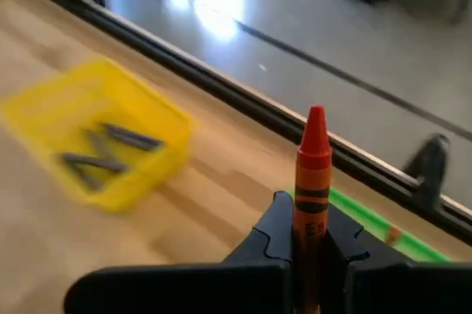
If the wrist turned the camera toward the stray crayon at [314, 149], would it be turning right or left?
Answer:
right
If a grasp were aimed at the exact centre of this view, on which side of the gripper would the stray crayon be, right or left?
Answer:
right
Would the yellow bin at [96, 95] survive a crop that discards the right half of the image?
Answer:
yes
